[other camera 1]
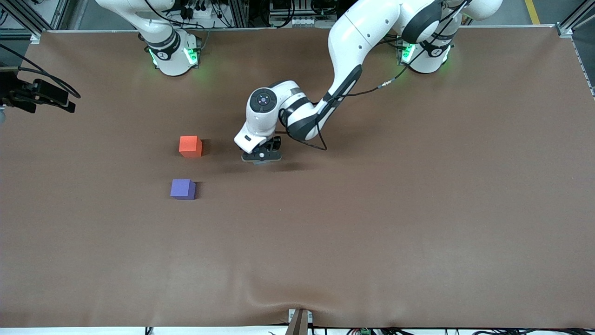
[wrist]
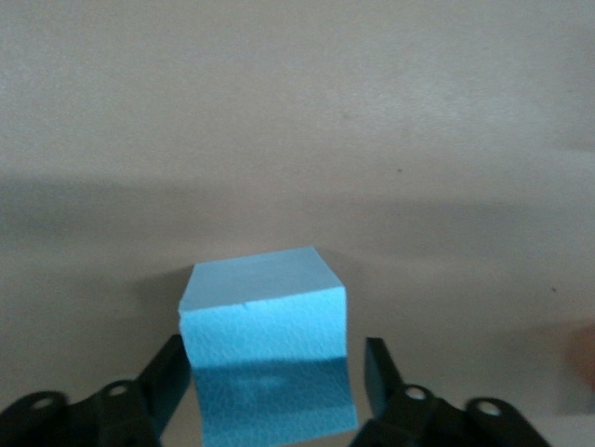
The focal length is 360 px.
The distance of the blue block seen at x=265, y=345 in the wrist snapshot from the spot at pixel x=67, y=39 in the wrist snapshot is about 15 centimeters.
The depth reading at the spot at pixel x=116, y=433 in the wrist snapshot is 8 centimeters.
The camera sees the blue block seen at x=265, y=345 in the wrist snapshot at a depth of 13 centimeters.
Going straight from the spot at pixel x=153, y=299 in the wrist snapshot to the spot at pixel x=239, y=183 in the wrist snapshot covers 7 centimeters.
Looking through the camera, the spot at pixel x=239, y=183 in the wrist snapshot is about 17 centimeters away.
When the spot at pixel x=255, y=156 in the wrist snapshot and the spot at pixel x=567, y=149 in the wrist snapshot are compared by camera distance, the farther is the spot at pixel x=567, y=149 in the wrist snapshot.
